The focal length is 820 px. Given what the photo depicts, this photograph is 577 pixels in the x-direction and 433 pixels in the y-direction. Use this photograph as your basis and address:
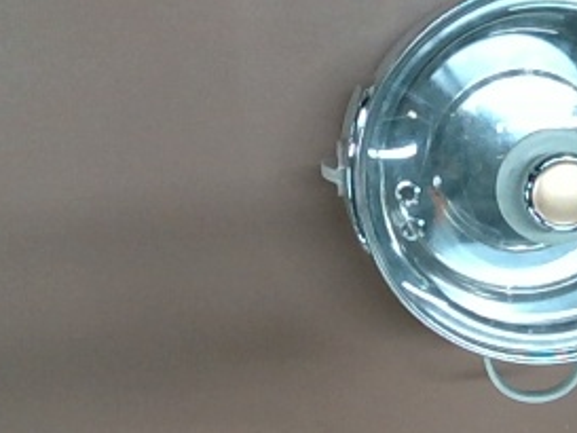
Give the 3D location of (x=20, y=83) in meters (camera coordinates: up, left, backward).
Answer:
(0.101, 0.201, -0.658)

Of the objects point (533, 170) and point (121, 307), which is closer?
point (533, 170)

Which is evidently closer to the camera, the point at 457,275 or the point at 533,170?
the point at 533,170

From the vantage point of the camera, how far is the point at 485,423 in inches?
25.98

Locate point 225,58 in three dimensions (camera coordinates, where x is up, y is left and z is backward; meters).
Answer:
(0.120, 0.046, -0.635)

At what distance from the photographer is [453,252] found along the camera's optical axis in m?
0.55

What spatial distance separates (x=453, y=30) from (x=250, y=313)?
29.0cm

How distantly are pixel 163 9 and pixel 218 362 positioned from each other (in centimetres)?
28.0

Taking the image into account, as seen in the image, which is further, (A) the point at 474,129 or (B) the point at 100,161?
(B) the point at 100,161

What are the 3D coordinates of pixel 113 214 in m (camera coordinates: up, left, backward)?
(0.001, 0.135, -0.668)

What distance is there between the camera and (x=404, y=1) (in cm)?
61.0

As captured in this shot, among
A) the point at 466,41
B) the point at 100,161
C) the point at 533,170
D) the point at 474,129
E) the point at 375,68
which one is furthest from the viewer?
the point at 100,161

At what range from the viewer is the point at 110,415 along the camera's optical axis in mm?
698

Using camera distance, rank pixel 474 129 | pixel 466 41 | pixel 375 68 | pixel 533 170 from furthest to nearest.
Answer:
pixel 375 68 > pixel 474 129 > pixel 466 41 > pixel 533 170

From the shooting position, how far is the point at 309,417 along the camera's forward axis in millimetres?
678

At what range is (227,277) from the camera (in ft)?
2.18

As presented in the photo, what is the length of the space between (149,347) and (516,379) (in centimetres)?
30.1

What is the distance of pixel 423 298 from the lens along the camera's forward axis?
1.696 ft

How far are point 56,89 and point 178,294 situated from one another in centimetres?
18.3

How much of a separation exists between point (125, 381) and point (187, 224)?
0.14m

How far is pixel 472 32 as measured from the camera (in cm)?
50.8

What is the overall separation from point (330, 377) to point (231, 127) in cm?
21.6

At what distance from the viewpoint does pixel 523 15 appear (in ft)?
1.67
